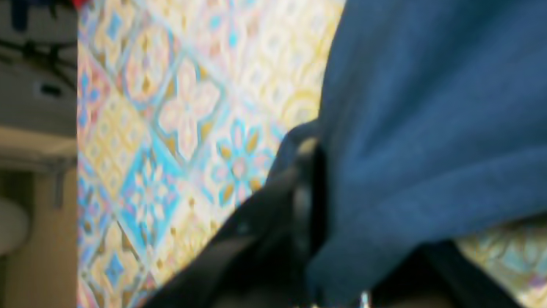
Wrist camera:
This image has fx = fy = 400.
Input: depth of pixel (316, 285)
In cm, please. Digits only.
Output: 9
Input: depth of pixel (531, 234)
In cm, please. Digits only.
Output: 16
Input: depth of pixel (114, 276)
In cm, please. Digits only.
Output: 43
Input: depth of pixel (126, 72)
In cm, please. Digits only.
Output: 47
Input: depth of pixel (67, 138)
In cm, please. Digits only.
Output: 207
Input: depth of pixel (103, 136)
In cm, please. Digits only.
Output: 48
